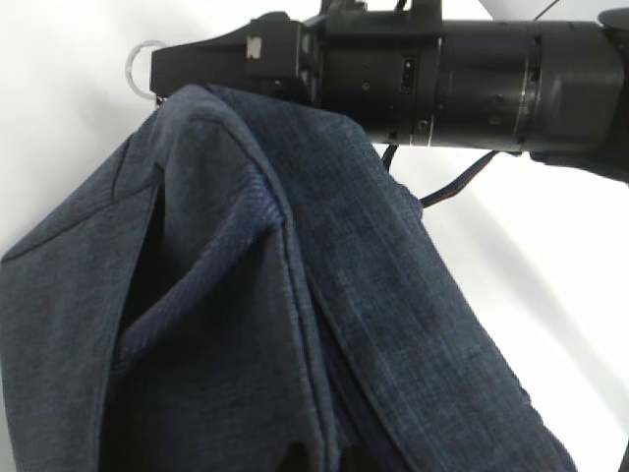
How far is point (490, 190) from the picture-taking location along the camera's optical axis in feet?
1.489

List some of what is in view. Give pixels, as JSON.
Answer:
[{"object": "bag", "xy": [246, 296]}]

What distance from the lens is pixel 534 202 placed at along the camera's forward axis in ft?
1.560

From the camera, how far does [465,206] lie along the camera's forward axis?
17.20 inches

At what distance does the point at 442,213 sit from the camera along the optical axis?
424 millimetres

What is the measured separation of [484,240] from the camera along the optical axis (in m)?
0.439

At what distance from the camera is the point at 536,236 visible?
18.38 inches

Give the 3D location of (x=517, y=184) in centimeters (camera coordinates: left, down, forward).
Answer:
(-19.7, -5.4, 47.1)

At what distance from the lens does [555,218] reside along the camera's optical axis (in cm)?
48.3

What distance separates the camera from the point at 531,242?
0.463 meters
